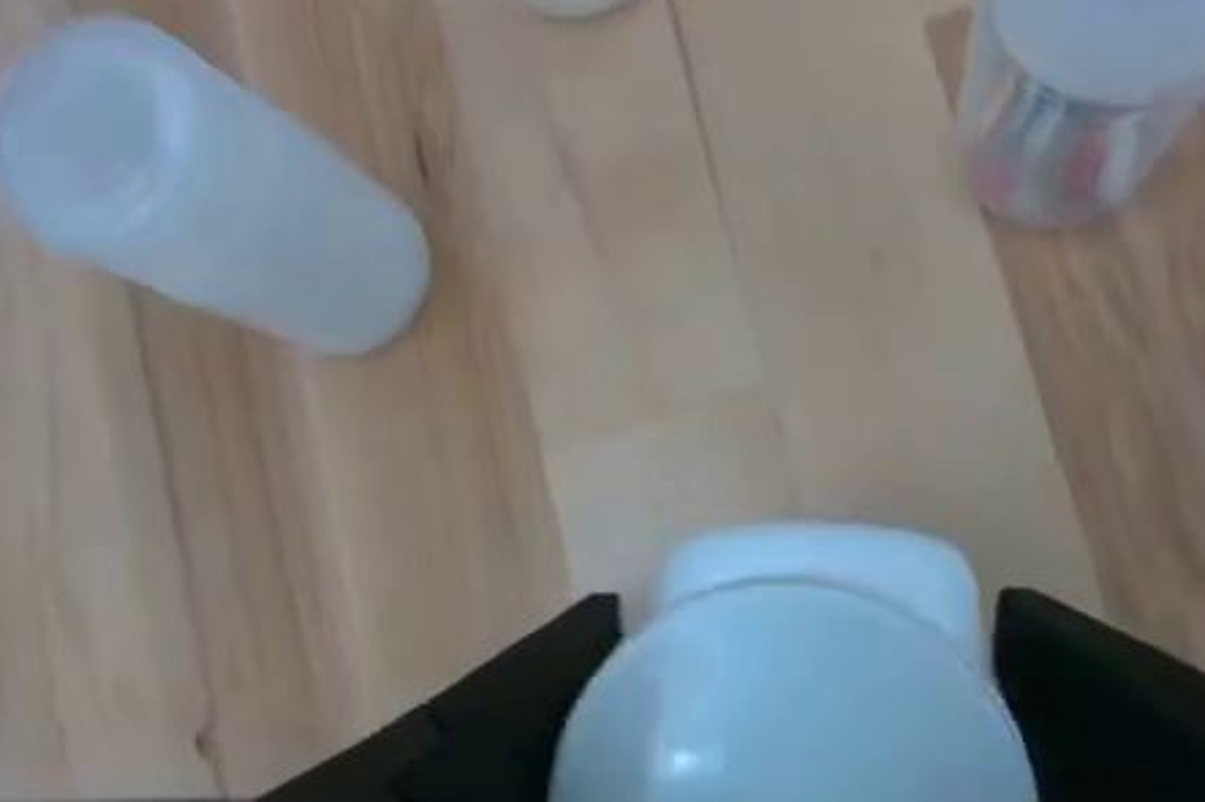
Along the camera's left-right direction, which way would the labelled white bottle at (164,180) have to move to get farther from the small translucent bottle at (1102,53): right or left? left
Would pushing the labelled white bottle at (164,180) to the right, as seen from the camera, move it toward the small translucent bottle at (1102,53)? yes
In pixel coordinates where y counts downward from the top row, which of the small translucent bottle at (1102,53) or the labelled white bottle at (164,180) has the larger y value? the labelled white bottle
